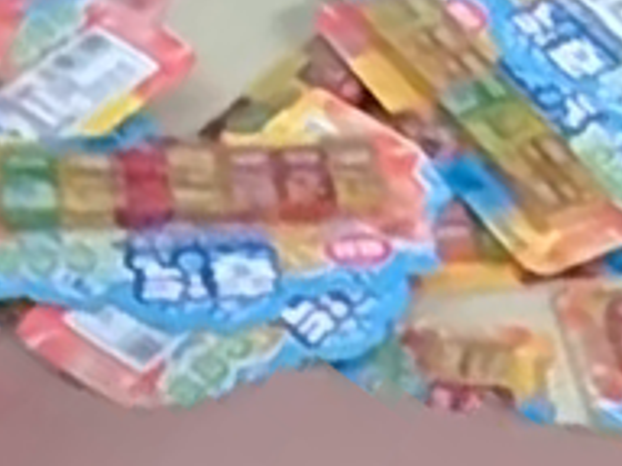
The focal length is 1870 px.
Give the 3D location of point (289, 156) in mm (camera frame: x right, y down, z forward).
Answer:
(-7, -24, 592)

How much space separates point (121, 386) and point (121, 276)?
0.036 metres

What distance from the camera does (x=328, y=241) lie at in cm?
58.0

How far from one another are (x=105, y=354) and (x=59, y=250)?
39mm

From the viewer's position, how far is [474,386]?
21.66 inches

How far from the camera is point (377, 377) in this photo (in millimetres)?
561

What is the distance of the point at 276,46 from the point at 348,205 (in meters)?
0.108

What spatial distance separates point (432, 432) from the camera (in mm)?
308

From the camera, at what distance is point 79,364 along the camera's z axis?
1.764 feet

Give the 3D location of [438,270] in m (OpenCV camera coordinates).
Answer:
(0.040, 0.012, 0.588)

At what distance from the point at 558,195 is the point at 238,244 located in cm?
10.5

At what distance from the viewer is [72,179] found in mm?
569

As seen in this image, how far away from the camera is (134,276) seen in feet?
1.834

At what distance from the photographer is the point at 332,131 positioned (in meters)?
0.614

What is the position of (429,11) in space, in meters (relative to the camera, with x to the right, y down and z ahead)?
(0.042, -0.078, 0.657)

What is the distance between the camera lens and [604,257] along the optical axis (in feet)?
1.939

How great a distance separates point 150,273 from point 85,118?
7.7 cm
